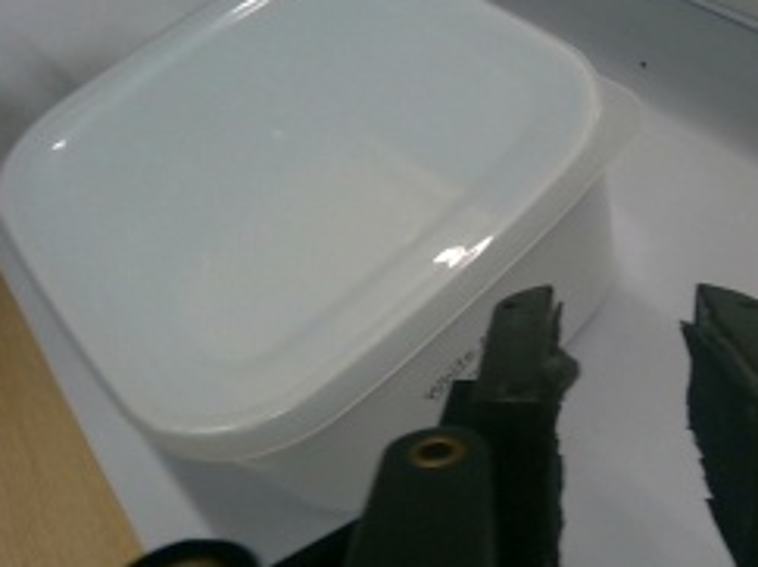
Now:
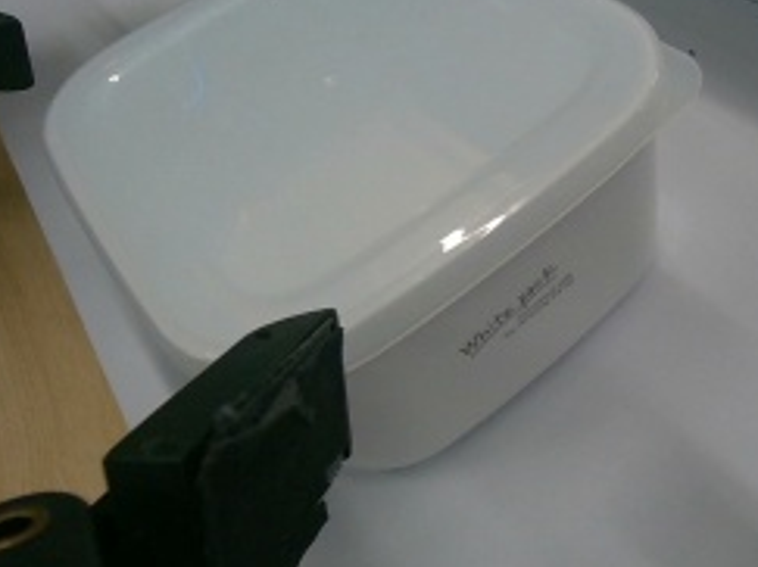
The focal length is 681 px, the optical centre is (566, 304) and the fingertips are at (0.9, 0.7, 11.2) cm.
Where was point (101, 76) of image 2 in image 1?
[47, 142]
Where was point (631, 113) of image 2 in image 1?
[576, 156]
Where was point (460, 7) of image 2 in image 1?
[407, 50]
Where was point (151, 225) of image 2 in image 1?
[111, 298]
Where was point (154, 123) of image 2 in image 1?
[105, 188]
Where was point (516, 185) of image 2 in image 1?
[489, 218]
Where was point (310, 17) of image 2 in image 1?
[258, 66]
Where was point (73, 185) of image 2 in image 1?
[28, 255]
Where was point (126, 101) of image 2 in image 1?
[75, 165]
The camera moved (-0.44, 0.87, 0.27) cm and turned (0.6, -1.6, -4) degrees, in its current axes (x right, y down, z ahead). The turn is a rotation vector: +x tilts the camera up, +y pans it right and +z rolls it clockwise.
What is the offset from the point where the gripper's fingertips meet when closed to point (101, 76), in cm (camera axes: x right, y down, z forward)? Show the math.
Same point in image 1: (47, 142)
Lens distortion: small
Corrected for the turn = (47, 142) rotated by (-0.6, 1.6, 4) degrees = (90, 118)
Parallax in y = 118 - 76 = 42 px
Pixels from centre = 118 - 304 = -186 px
Depth = (focal length × move down - pixels from centre × move ahead) / parallax = (681 × 0.87 - (-186) × 0.27) / 42 = (592.47 - (-50.22)) / 42 = 642.69 / 42 = 15.3 cm
Right of the camera ≈ -10.6 cm
Down from the camera ≈ -5.2 cm
Offset = (right, down, depth) - fingertips = (-10.6, -5.2, 15.3) - (0.9, 0.7, 11.2) = (-11.5, -5.9, 4.1) cm
If I closed now, would that point be between the fingertips? no
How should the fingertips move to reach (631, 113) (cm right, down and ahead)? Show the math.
Same point in image 1: (576, 156)
Lens distortion: small
Corrected for the turn = (576, 156) rotated by (-0.6, 1.6, 4) degrees = (605, 165)
Parallax in y = 165 - 113 = 52 px
Pixels from centre = 165 - 304 = -139 px
Depth = (focal length × move down - pixels from centre × move ahead) / parallax = (681 × 0.87 - (-139) × 0.27) / 52 = (592.47 - (-37.53)) / 52 = 630 / 52 = 12.1 cm
Right of the camera = (x - centre x) × depth / focal length = (631 - 566) × 12.1 / 681 = 1.2 cm
Down from the camera = (y - centre y) × depth / focal length = (113 - 304) × 12.1 / 681 = -3.4 cm
Offset = (right, down, depth) - fingertips = (1.2, -3.4, 12.1) - (0.9, 0.7, 11.2) = (0.3, -4.1, 0.9) cm
If I closed now, would that point be between the fingertips? no
